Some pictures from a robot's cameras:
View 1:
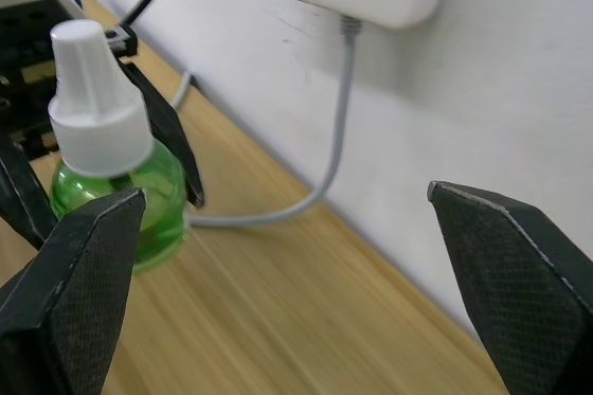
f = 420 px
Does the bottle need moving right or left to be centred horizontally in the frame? right
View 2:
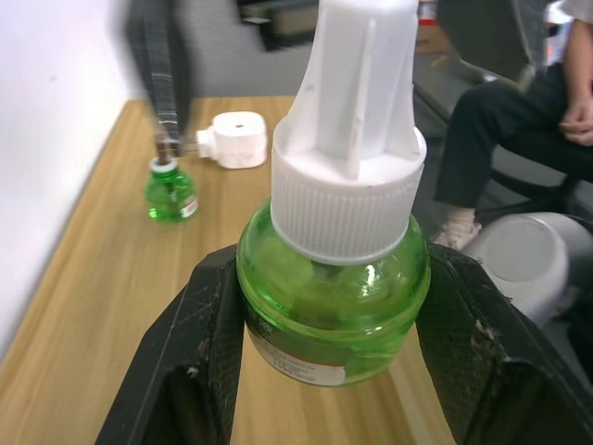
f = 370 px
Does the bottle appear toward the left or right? left
